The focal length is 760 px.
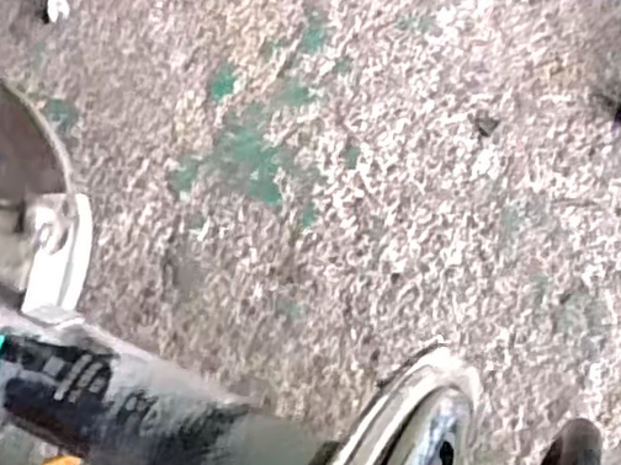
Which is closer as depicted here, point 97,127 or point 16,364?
point 16,364

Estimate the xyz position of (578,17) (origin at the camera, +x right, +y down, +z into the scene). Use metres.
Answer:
(0.208, -0.167, 0.574)

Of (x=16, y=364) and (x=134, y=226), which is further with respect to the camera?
(x=134, y=226)

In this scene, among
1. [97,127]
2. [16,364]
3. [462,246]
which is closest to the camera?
[16,364]

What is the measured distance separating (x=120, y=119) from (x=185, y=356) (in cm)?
18.5

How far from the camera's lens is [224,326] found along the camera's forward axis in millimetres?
540

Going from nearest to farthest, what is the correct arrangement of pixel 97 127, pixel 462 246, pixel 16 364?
pixel 16 364, pixel 462 246, pixel 97 127

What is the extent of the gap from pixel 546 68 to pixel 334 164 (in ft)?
0.584

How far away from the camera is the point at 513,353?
499mm

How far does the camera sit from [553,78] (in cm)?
56.2

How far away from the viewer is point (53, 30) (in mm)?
628

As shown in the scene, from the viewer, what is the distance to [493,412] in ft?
1.606

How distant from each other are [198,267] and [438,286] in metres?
0.169

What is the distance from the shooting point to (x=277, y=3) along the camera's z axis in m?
0.611

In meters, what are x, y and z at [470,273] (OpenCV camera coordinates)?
(0.112, 0.029, 0.520)

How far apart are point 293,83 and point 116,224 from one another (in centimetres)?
16.4

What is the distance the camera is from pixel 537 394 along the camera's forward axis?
487 mm

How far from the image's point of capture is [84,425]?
302 mm

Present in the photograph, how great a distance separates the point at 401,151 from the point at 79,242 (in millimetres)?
225

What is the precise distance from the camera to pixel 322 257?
1.774ft

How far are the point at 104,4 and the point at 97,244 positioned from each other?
0.194 meters

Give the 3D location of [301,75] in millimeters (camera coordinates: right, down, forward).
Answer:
(-4, -117, 586)
